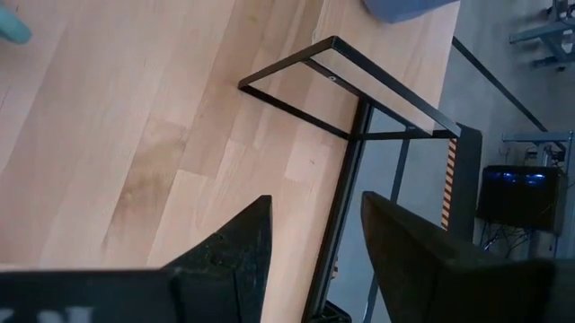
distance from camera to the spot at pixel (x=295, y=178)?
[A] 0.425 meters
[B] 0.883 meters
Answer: A
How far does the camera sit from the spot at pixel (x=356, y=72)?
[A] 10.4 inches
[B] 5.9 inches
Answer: A
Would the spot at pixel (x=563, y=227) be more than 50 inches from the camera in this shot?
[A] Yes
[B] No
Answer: A
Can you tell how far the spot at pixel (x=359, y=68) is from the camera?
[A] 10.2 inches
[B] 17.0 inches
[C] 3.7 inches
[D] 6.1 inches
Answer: A
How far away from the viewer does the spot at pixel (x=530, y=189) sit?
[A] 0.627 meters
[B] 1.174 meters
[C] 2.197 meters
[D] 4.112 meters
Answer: C
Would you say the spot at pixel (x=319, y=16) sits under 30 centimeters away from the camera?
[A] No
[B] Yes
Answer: B
